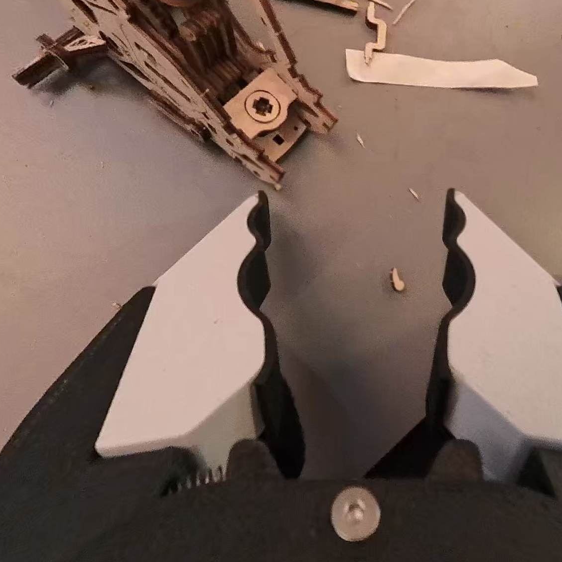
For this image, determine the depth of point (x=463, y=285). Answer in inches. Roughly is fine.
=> 4 in
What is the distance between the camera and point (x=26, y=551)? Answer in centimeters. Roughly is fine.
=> 6 cm
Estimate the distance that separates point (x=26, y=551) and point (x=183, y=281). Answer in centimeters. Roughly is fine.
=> 5 cm
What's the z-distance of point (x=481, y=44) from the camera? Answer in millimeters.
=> 175 mm
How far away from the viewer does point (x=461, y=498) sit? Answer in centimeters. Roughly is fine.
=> 5 cm
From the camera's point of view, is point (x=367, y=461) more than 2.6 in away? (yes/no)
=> yes
